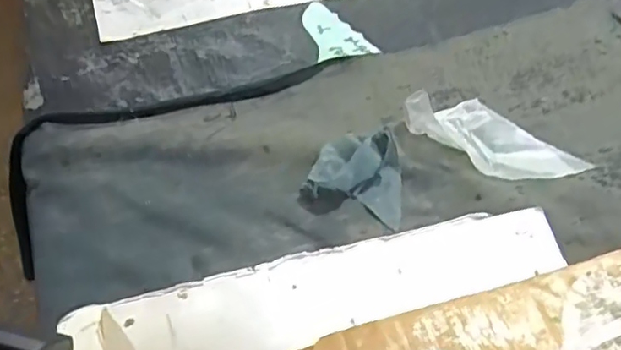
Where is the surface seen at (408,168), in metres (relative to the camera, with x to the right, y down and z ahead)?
(0.067, -0.004, 0.404)

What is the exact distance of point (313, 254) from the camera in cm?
36.2

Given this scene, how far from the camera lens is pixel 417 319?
325 millimetres

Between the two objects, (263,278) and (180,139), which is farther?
(180,139)

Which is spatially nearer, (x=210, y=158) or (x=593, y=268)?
(x=593, y=268)

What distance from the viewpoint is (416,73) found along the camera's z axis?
0.467 meters

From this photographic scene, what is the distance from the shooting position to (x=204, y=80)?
457 mm

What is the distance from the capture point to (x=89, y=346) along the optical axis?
0.322 m

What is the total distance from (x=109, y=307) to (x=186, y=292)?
0.044 m

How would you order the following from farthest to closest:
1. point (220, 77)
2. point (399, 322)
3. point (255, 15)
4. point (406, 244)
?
point (255, 15)
point (220, 77)
point (406, 244)
point (399, 322)

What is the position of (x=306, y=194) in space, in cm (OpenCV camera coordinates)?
(-0.3, 1.3, 39.1)

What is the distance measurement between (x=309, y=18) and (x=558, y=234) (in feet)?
0.895

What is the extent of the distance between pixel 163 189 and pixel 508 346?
232 mm

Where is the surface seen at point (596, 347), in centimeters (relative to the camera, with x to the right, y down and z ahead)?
(15.1, 9.1, 31.3)

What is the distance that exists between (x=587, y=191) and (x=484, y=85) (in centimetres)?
11.4

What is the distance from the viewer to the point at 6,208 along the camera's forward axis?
128.5 cm

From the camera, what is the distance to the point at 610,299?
326mm

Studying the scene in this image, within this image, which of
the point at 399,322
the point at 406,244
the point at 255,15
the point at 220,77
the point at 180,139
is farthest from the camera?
the point at 255,15

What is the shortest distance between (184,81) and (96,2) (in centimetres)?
14.4

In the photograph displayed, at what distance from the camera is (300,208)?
384 millimetres

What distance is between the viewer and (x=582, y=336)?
0.319 m

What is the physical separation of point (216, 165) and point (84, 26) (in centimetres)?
20.0

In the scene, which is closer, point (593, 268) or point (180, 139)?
point (593, 268)
